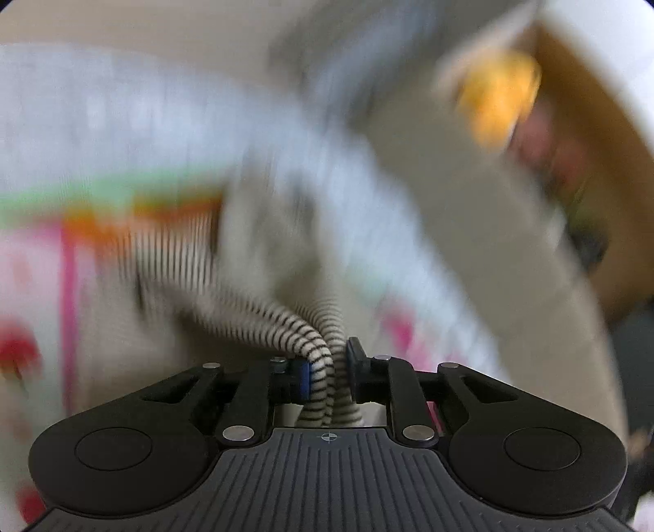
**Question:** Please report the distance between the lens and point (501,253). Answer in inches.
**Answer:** Estimated at 28.0 inches.

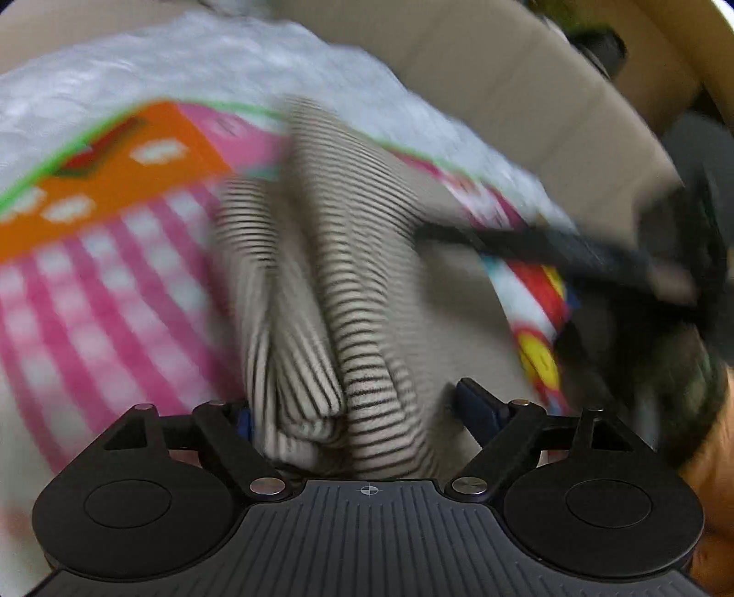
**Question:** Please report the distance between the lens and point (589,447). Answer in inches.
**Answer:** Estimated at 2.6 inches.

